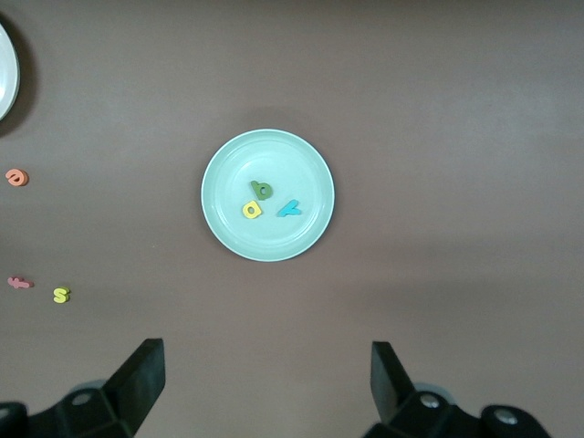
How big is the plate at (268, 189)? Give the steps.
Physical size ≈ 19.9 cm
Edge pixels: (220, 148), (314, 242)
Size in pixels = √((314 - 220)² + (242 - 148)²) = 133 px
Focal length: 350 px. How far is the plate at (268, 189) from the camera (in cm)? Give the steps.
Depth = focal length · physical size / size in pixels = 350 · 19.9 / 133 = 52.4 cm
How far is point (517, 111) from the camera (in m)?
0.543
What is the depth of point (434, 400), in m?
0.102
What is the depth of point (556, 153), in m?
0.553
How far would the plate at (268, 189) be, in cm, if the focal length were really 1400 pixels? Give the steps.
Depth = focal length · physical size / size in pixels = 1400 · 19.9 / 133 = 209.5 cm
